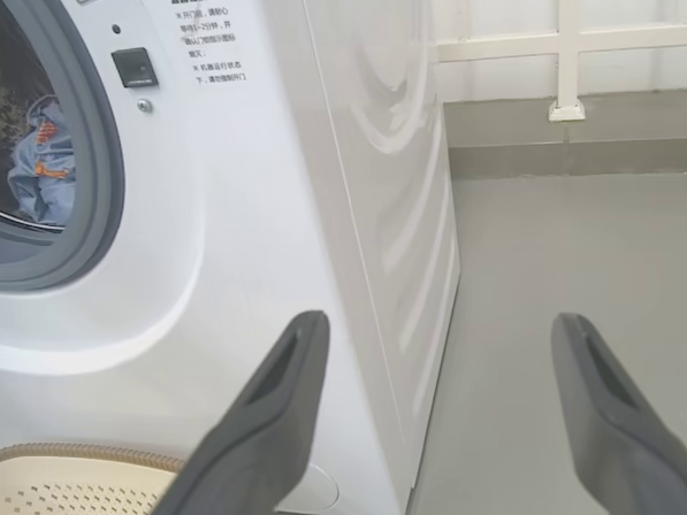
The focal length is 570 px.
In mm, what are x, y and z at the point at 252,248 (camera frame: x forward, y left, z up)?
(382, 59, 5)

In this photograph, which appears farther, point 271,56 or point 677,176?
point 677,176

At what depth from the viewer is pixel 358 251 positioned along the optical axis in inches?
16.58

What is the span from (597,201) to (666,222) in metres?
0.136

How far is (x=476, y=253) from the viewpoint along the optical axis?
941 mm

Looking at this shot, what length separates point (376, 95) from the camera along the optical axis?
1.491 ft

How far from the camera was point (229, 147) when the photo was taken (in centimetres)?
34.3

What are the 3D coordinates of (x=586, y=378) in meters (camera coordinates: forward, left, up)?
(0.089, -0.040, -0.020)

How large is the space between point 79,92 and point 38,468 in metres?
0.398

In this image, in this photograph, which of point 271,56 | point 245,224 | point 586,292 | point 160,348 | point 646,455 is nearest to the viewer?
point 646,455

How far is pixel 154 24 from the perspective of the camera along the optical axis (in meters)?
0.313

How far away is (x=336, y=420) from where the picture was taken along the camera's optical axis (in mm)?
466

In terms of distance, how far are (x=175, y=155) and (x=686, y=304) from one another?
2.269 feet

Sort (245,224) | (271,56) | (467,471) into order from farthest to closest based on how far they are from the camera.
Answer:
1. (467,471)
2. (245,224)
3. (271,56)

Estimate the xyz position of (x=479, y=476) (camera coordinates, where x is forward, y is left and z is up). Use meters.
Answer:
(0.588, -0.144, -0.237)

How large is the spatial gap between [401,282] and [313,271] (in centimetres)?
16.8

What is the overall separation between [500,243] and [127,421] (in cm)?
64.2

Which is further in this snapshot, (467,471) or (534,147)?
(534,147)

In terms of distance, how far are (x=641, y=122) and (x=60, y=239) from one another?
3.446 ft

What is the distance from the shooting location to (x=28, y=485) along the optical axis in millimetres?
593

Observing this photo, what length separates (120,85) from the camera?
36.4cm

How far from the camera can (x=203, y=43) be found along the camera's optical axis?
1.020 ft
